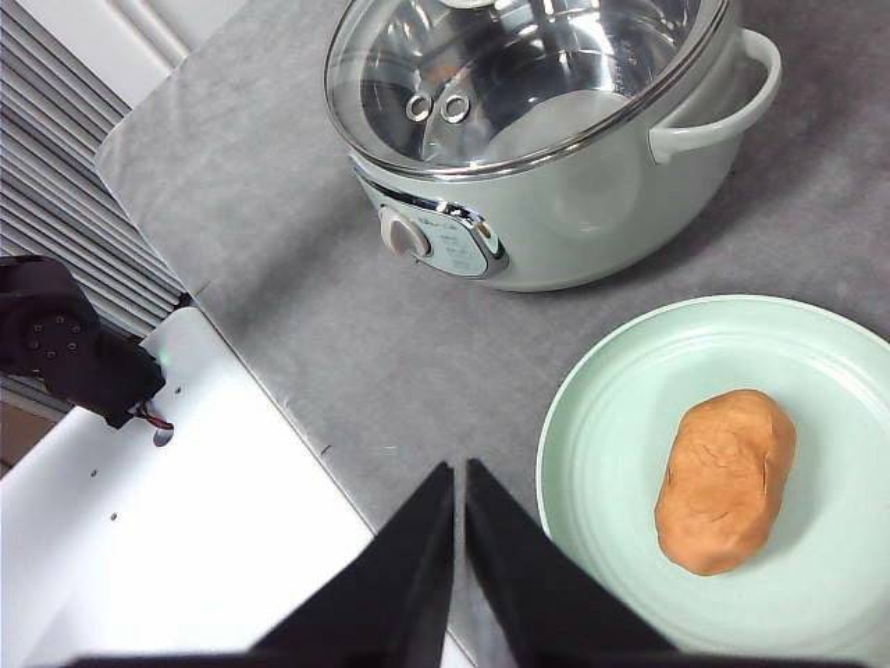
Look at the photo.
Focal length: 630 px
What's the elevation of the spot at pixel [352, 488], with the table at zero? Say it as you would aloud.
zero centimetres
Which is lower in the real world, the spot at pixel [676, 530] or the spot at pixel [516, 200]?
the spot at pixel [676, 530]
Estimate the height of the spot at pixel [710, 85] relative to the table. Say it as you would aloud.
twelve centimetres
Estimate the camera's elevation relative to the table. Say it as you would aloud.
thirty-six centimetres
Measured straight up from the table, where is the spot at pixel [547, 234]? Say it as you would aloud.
eight centimetres
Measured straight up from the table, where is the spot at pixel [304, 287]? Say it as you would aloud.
zero centimetres
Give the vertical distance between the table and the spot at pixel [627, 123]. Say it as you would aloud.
thirteen centimetres
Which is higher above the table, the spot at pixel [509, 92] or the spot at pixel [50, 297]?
the spot at pixel [50, 297]
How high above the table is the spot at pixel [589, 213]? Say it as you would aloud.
nine centimetres
